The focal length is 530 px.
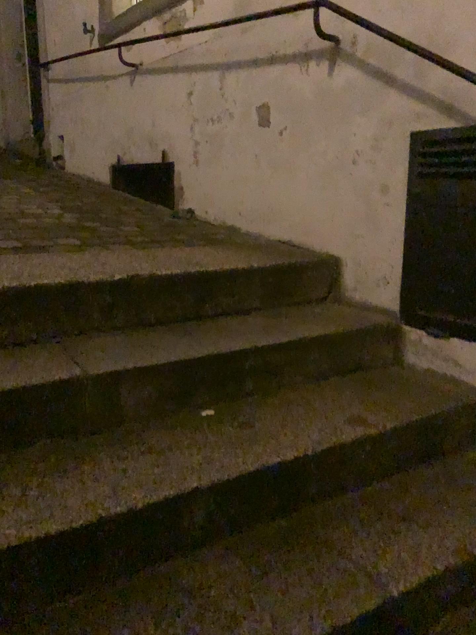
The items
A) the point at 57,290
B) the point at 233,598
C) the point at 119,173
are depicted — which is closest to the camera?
the point at 233,598

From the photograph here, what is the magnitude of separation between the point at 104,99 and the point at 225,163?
145 cm

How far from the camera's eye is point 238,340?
153cm

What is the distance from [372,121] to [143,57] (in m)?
1.74

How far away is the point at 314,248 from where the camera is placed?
204 cm

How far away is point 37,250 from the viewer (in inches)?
69.9

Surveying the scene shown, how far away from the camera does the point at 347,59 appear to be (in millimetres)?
1804

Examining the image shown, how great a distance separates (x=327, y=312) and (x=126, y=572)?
3.55ft

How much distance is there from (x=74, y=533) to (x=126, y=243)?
3.99ft

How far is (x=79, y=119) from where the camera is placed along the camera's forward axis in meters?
3.80

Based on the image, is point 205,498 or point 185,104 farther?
point 185,104

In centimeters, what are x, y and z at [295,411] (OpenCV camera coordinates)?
(16, 28, 146)

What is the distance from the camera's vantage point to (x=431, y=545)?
3.86 ft

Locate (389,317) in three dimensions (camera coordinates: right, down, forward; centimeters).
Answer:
(52, 2, 180)

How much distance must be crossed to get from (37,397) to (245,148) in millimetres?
1531

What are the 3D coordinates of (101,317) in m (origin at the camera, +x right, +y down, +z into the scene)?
(-0.39, 0.02, 1.52)

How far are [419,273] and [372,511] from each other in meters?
0.77

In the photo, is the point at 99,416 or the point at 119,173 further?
the point at 119,173

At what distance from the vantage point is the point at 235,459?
3.96 feet

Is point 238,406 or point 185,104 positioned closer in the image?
point 238,406

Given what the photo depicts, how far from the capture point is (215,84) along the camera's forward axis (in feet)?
8.03

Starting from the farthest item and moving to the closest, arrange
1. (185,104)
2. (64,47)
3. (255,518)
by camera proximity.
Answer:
(64,47) > (185,104) > (255,518)

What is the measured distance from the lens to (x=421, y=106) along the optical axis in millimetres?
1591
